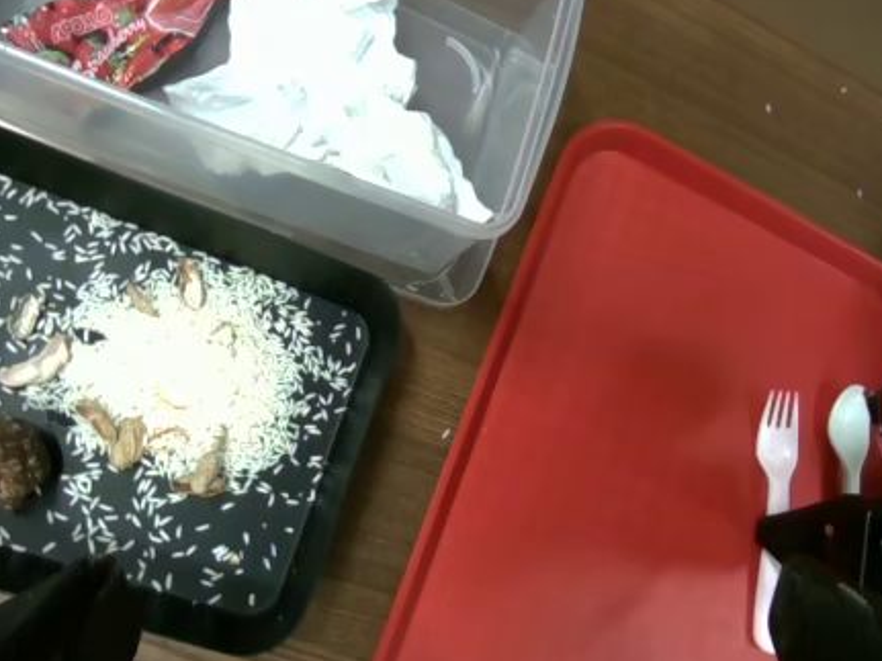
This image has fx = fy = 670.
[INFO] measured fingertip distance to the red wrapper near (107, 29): 37.6 centimetres.
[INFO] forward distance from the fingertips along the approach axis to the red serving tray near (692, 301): 33.2 centimetres.
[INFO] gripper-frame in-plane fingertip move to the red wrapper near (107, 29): 18.5 centimetres to the left, 7.4 centimetres up.
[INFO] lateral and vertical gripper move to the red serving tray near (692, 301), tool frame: 15.3 centimetres to the right, 8.6 centimetres down.
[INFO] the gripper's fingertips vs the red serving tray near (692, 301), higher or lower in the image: Lower.
